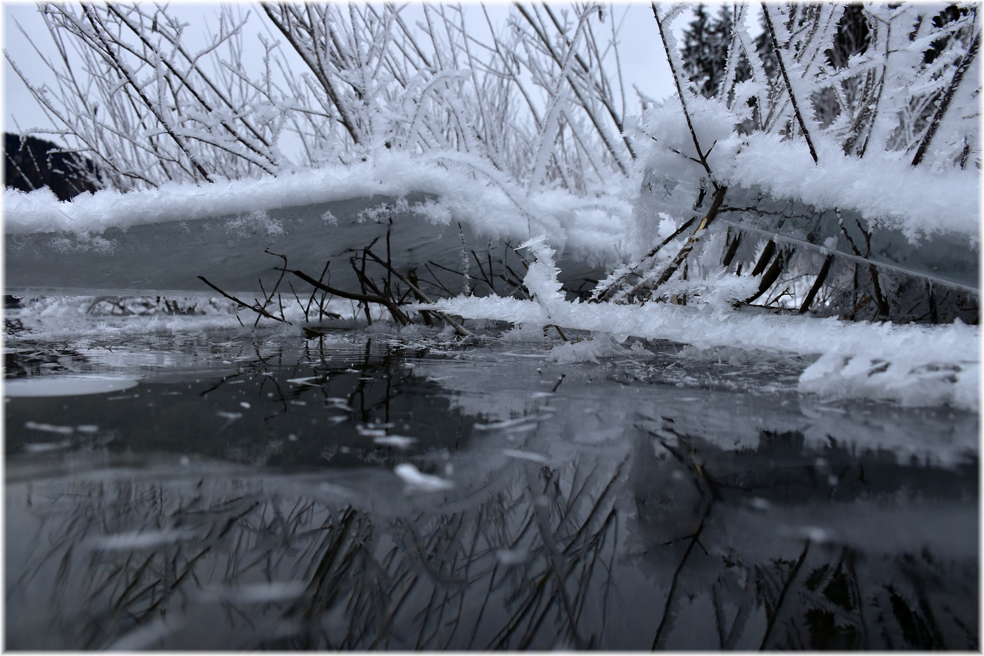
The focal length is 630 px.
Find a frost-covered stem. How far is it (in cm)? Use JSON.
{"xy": [141, 92], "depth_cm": 132.0}
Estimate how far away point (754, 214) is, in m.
0.83
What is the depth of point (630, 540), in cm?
39.4
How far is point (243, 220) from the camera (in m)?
1.03
